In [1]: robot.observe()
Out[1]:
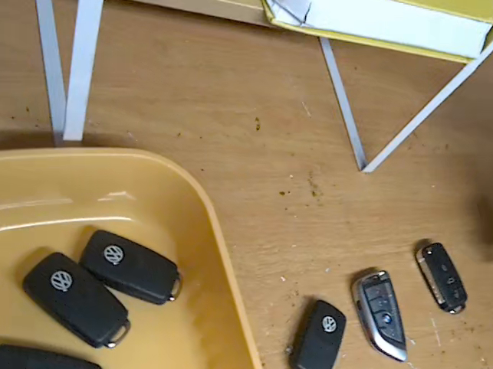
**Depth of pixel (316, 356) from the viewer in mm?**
393 millimeters

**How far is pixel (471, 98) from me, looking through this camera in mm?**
697 millimeters

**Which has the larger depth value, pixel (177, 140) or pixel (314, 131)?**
Pixel (314, 131)

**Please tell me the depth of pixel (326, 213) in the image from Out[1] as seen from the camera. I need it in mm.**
490 millimeters

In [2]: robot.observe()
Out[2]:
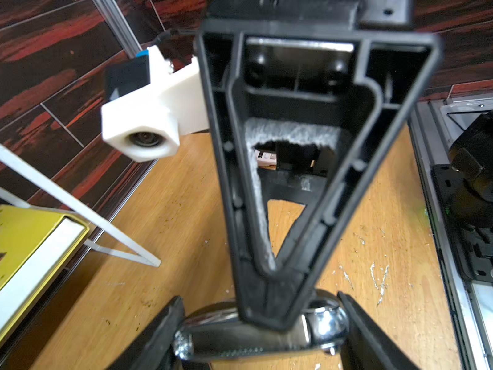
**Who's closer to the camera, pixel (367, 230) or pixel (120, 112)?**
Pixel (120, 112)

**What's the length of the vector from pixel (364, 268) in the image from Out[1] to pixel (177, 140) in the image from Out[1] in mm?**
203 millimeters

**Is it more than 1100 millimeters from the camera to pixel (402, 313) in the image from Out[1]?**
Nope

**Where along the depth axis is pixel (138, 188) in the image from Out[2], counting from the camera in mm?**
621 millimeters

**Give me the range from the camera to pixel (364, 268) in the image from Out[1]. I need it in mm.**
476 millimeters

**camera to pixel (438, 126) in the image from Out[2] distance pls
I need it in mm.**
431 millimeters

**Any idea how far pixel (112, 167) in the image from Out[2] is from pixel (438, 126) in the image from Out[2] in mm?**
816 millimeters

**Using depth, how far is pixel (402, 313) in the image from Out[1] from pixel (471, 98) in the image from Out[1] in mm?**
355 millimeters

